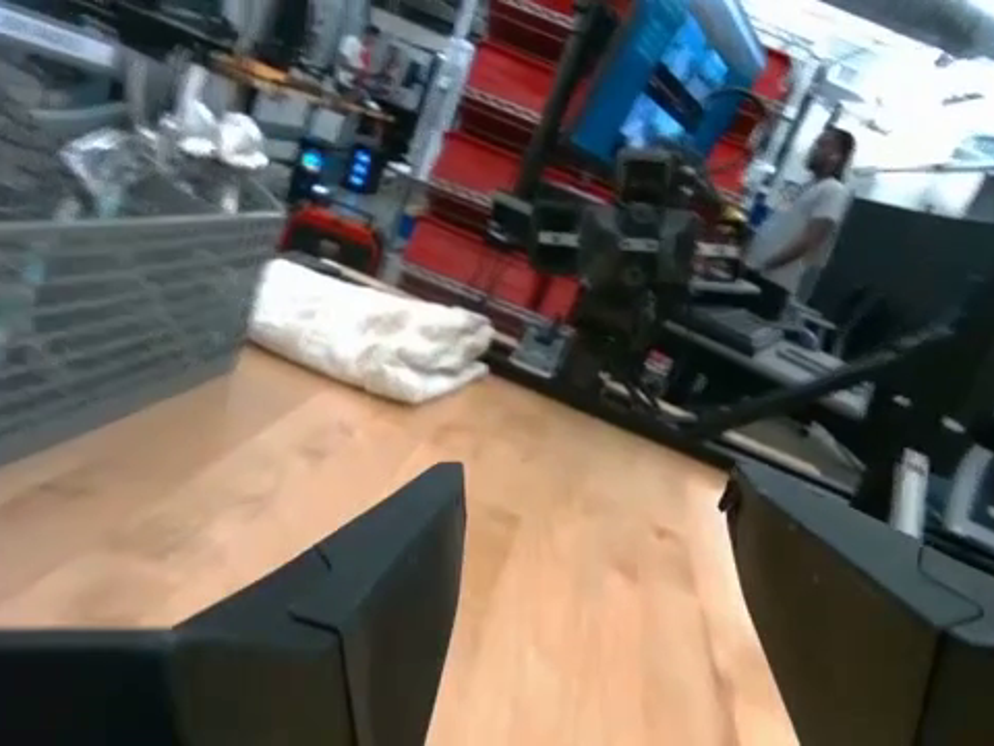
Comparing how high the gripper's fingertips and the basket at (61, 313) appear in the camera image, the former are lower.
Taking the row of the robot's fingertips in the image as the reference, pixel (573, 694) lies below it.
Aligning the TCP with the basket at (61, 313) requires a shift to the left.
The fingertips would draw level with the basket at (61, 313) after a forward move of 22 cm.
